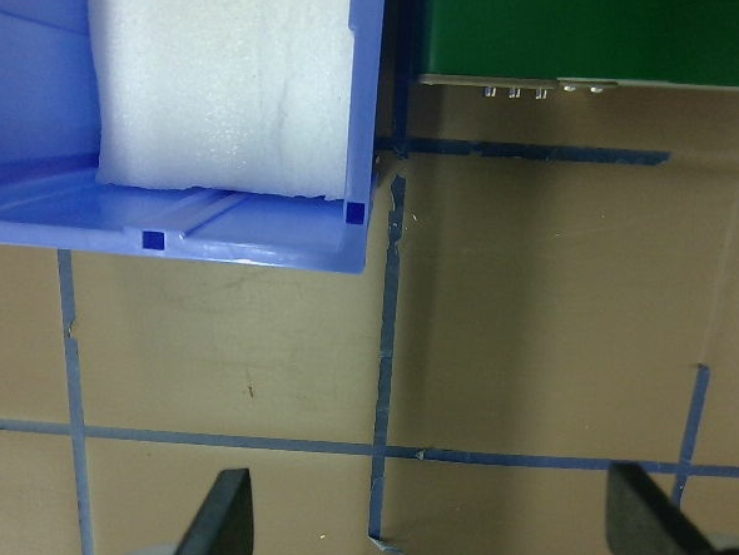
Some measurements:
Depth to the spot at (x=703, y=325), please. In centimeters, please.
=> about 41.8 cm
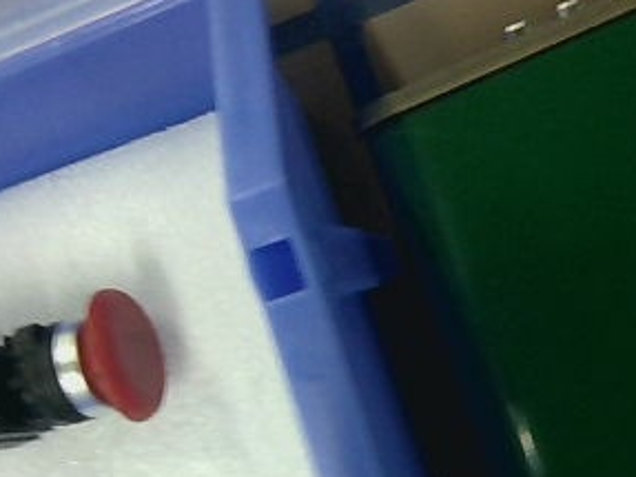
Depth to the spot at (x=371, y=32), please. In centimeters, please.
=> about 30.2 cm
